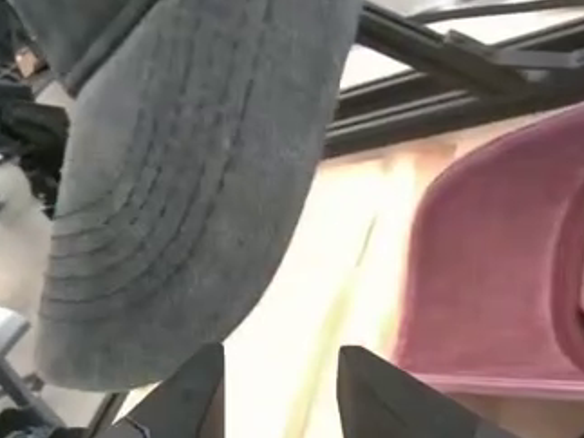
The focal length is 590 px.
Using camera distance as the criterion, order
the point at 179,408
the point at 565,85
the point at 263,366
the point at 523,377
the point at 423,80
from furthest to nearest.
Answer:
the point at 423,80 > the point at 565,85 > the point at 263,366 > the point at 523,377 > the point at 179,408

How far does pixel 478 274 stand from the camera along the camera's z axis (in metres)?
0.301

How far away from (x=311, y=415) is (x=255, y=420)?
3.3 centimetres

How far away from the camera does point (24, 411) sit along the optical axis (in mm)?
832

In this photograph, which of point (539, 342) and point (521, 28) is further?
point (521, 28)

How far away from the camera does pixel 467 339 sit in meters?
0.282

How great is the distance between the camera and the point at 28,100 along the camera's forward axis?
1.918ft

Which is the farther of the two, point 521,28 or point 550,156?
point 521,28

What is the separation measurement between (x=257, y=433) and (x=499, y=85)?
0.871ft

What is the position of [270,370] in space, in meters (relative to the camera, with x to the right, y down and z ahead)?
(-0.013, 0.087, 0.335)

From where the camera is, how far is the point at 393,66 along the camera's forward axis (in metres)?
0.510

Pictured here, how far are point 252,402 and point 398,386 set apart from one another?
251mm

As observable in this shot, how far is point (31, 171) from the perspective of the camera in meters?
0.619

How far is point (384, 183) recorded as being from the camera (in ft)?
1.393

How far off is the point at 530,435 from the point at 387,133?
0.854ft

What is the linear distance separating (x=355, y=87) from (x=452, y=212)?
8.69 inches

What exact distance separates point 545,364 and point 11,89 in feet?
1.771

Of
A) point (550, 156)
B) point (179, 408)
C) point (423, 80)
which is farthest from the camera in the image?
point (423, 80)

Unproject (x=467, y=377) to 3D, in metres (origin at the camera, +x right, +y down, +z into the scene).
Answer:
(0.068, 0.062, 0.234)

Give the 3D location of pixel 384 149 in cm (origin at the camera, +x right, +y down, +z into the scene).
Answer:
(6.7, -5.2, 45.7)

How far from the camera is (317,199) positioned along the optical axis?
448 millimetres

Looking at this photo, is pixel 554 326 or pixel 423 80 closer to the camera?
pixel 554 326

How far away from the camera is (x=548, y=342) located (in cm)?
26.1
